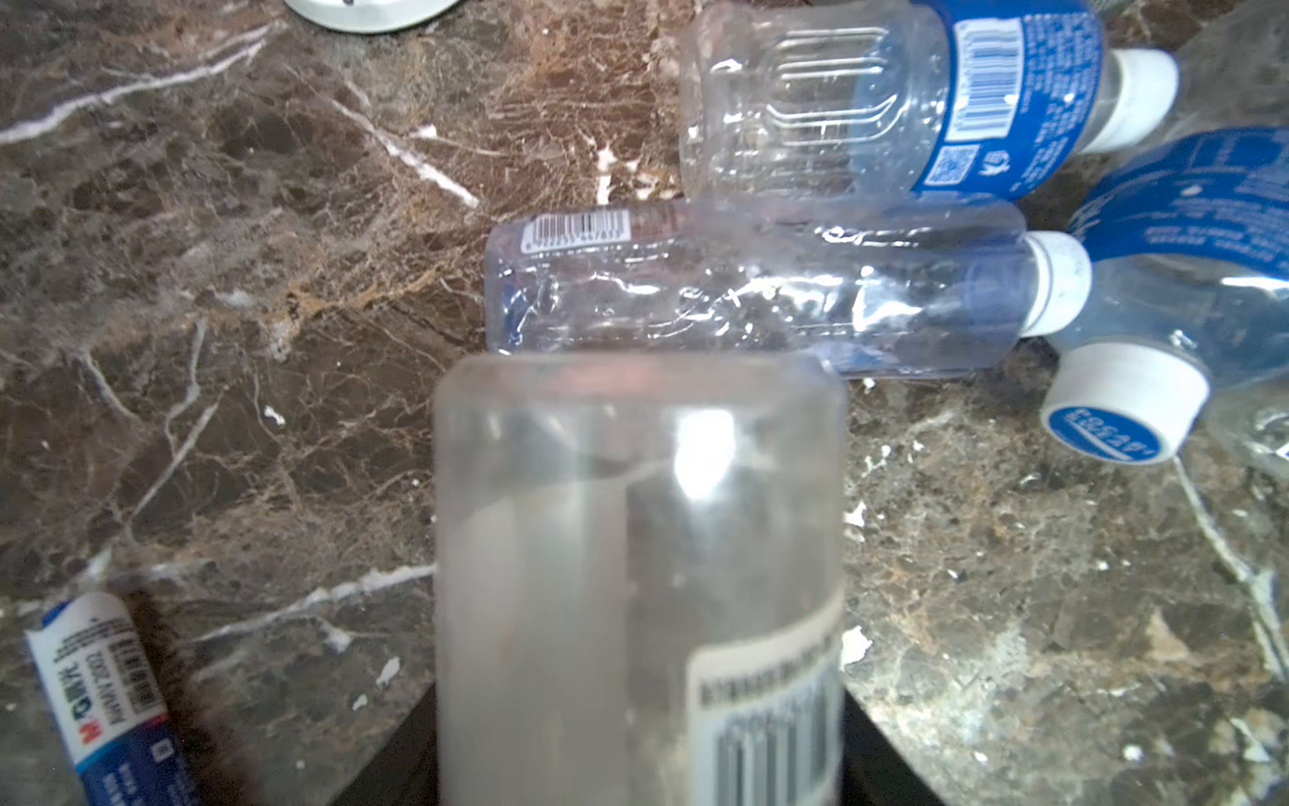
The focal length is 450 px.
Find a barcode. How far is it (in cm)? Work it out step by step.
Location: (991, 40)
Opposite edges: (956, 78), (1021, 83)
Apparent span = √((1021 - 956)² + (83 - 78)²) = 65 px
Real span ≈ 1.9 cm
Distance = focal length · real span / apparent span = 450 · 1.9 / 65 = 13.2 cm
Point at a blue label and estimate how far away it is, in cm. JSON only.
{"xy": [1027, 62], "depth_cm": 13.0}
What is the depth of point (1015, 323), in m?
0.126
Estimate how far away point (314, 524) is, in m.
0.161
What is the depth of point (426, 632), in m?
0.152
